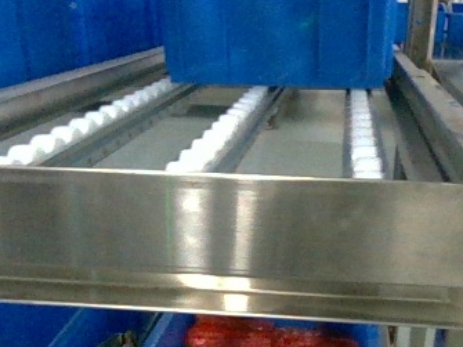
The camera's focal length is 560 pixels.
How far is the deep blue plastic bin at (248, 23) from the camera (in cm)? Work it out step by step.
Real span ≈ 31.8 cm
Edges: (163, 23), (394, 23)
Span in pixels = 394 - 163 = 231 px
Distance = focal length · real span / span in pixels = 560 · 31.8 / 231 = 77.1 cm
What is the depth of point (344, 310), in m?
0.359
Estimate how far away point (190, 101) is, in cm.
86.7
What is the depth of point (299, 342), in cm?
90.9
